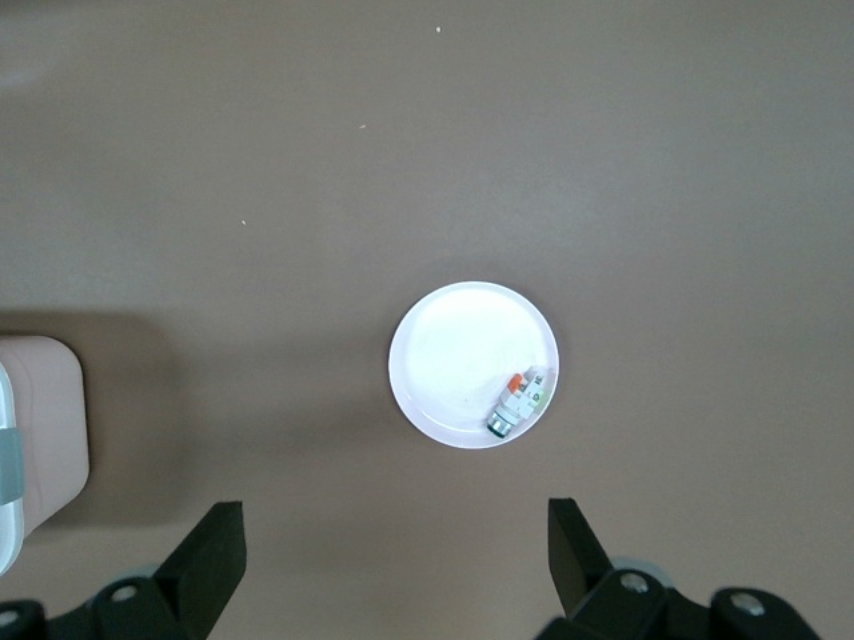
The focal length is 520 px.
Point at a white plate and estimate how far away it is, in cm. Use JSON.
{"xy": [473, 334], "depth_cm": 57.1}
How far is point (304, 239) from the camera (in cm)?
56.8
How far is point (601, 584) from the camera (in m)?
0.107
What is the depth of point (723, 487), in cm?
58.5
